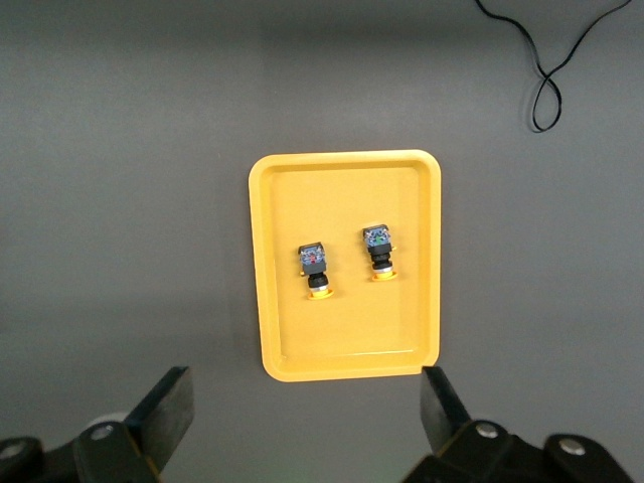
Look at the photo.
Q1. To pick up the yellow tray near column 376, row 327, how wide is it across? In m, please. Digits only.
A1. 0.264

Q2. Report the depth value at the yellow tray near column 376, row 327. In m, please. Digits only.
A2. 0.600

